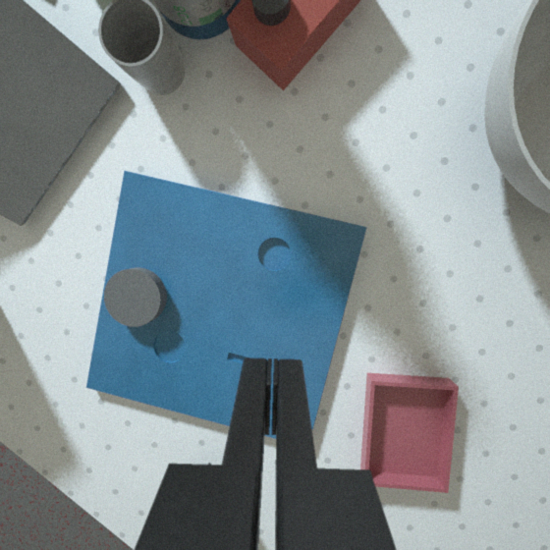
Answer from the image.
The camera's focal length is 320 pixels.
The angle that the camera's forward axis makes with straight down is 7 deg.
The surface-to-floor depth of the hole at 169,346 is 0.003 meters.
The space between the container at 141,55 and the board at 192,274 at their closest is 0.058 meters.
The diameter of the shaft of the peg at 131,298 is 0.043 meters.
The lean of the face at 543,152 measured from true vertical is 90 deg.
